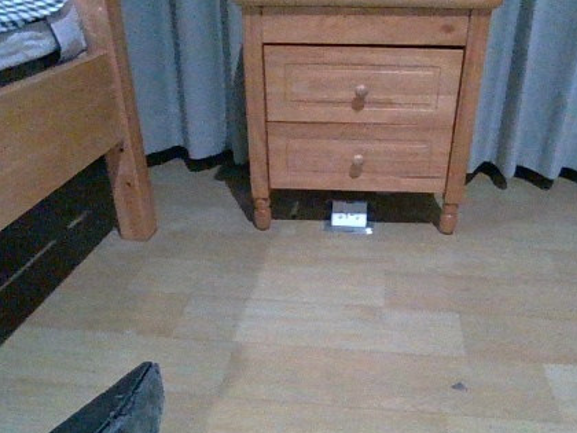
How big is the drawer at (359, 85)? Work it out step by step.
Real span ≈ 37.4 cm
Edge pixels: (266, 84), (458, 88)
Apparent span = √((458 − 266)² + (88 − 84)²) = 192 px
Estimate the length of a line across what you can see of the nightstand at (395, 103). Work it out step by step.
Real span ≈ 44.7 cm
Edge pixels: (248, 100), (476, 105)
Apparent span = √((476 − 248)² + (105 − 100)²) = 228 px
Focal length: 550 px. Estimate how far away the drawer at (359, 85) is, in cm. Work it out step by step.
Depth = focal length × real span ÷ apparent span = 550 × 37.4 ÷ 192 = 107.1 cm
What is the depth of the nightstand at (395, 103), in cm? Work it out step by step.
Depth = focal length × real span ÷ apparent span = 550 × 44.7 ÷ 228 = 107.8 cm
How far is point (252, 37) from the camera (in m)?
1.027
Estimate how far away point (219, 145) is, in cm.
144.8
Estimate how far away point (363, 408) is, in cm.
78.9
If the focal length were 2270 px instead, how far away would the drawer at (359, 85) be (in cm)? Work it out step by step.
Depth = focal length × real span ÷ apparent span = 2270 × 37.4 ÷ 192 = 442.2 cm
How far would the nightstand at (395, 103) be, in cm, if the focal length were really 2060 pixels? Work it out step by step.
Depth = focal length × real span ÷ apparent span = 2060 × 44.7 ÷ 228 = 403.9 cm
